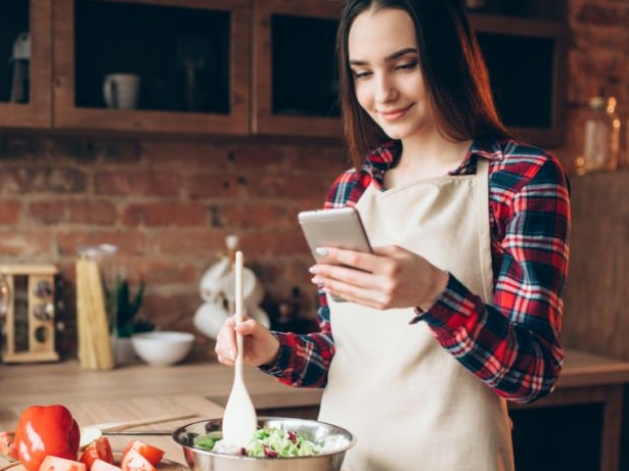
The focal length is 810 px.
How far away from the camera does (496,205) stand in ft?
4.56

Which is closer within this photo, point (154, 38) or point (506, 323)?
point (506, 323)

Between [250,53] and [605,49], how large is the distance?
1.56m

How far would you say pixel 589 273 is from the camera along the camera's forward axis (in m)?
2.71

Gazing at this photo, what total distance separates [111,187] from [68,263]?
272 millimetres

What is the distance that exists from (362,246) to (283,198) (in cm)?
173

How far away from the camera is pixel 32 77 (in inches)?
82.2

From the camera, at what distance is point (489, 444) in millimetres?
1386

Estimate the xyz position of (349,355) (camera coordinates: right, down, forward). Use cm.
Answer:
(6, 22, 153)

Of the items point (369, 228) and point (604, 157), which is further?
point (604, 157)

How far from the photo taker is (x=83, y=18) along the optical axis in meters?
2.42

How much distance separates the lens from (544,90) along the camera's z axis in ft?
9.22

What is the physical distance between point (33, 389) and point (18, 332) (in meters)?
0.41

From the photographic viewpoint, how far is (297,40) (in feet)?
8.67

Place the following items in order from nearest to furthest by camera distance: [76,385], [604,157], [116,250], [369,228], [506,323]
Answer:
[506,323]
[369,228]
[76,385]
[116,250]
[604,157]

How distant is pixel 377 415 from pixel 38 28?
1.35m

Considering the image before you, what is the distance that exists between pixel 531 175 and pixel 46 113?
1326mm

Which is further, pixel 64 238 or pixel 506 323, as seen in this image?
pixel 64 238

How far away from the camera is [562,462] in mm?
2398

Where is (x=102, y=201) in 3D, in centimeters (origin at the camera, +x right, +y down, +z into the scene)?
(-66, -11, 252)

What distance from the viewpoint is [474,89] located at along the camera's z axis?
140cm

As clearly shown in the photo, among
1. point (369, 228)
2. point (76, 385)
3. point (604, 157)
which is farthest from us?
point (604, 157)

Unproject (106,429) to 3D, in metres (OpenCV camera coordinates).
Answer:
(-0.38, 0.35, 1.47)
